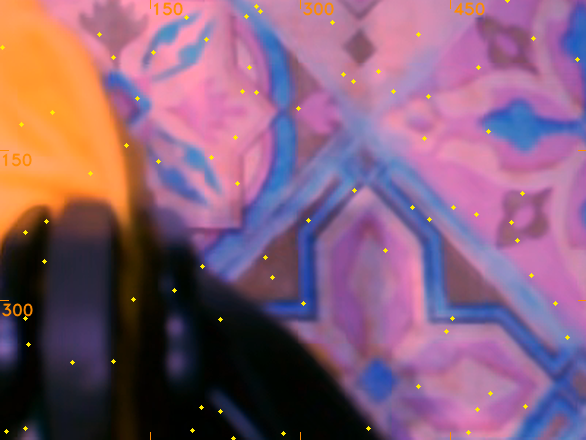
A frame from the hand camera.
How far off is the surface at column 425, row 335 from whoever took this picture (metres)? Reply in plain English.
The surface at column 425, row 335 sits about 0.202 m away.
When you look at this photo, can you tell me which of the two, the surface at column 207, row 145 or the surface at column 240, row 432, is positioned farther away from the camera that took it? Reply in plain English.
Looks like the surface at column 207, row 145.
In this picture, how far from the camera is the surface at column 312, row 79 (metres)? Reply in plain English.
Close to 0.211 m.
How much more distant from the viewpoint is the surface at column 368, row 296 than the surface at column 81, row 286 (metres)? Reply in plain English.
Roughly 0.112 m farther from the camera.
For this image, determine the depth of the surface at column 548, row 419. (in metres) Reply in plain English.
Depth: 0.206 m.
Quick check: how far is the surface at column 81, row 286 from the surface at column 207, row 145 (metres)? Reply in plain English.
approx 0.112 m
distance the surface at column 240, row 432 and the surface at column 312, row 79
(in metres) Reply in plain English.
Roughly 0.143 m in a straight line.
